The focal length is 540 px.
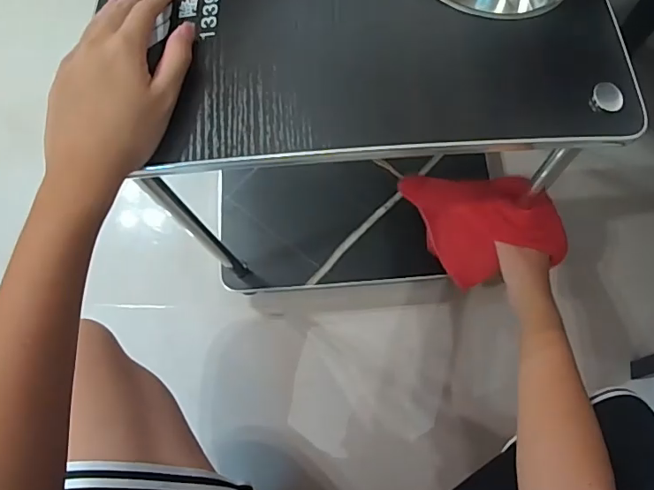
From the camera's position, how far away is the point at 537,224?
0.533 meters

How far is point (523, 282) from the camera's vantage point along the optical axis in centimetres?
52.6

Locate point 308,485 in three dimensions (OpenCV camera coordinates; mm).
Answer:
(-34, 358, 753)

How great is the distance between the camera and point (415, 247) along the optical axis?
73.6 centimetres

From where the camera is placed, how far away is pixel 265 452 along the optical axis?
0.765m

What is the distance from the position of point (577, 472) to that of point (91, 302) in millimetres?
759

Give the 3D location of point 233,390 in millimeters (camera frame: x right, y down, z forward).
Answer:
(-142, 216, 781)

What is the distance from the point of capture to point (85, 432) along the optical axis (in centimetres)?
42.5

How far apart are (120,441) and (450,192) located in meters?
0.438

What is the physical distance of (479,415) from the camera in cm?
76.6

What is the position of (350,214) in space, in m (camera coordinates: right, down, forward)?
(0.033, -0.043, 0.766)

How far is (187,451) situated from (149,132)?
340 mm

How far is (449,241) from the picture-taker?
0.649 metres

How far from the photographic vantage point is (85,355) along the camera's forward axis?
469 mm

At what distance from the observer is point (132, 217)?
34.86 inches
